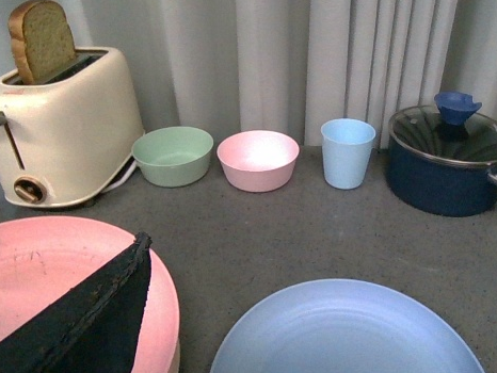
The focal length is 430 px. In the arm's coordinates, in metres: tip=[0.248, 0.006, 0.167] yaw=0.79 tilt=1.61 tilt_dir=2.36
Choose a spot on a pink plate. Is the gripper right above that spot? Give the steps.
Pink plate: pixel (12, 268)
Where the gripper would land: below the image
Gap right in the image: about -0.285 m
Gap up in the image: about 0.237 m
Image right, in the arm's axes = (cos(yaw), sin(yaw)) = (cos(0.79), sin(0.79)) = (0.704, 0.710)
Image up, in the arm's axes = (-sin(yaw), cos(yaw)) = (-0.710, 0.704)
Move = gap right * image right + gap up * image up = -0.285 * (0.704, 0.710) + 0.237 * (-0.710, 0.704) = (-0.369, -0.036) m
New position = tip + move = (0.248, 0.006) + (-0.369, -0.036) = (-0.121, -0.030) m
Length of the move = sqrt((-0.369)^2 + (-0.036)^2) = 0.371 m
Lined up (within 0.02 m)? 0.371 >= 0.02, so no
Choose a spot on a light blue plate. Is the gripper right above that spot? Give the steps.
Light blue plate: pixel (326, 344)
Where the gripper would land: below the image
Gap right in the image: about 0.020 m
Gap up in the image: about 0.183 m
Image right, in the arm's axes = (cos(yaw), sin(yaw)) = (cos(0.79), sin(0.79)) = (0.704, 0.710)
Image up, in the arm's axes = (-sin(yaw), cos(yaw)) = (-0.710, 0.704)
Move = gap right * image right + gap up * image up = 0.020 * (0.704, 0.710) + 0.183 * (-0.710, 0.704) = (-0.116, 0.143) m
New position = tip + move = (0.248, 0.006) + (-0.116, 0.143) = (0.132, 0.149) m
Length of the move = sqrt((-0.116)^2 + 0.143^2) = 0.184 m
Lined up (within 0.02 m)? 0.184 >= 0.02, so no
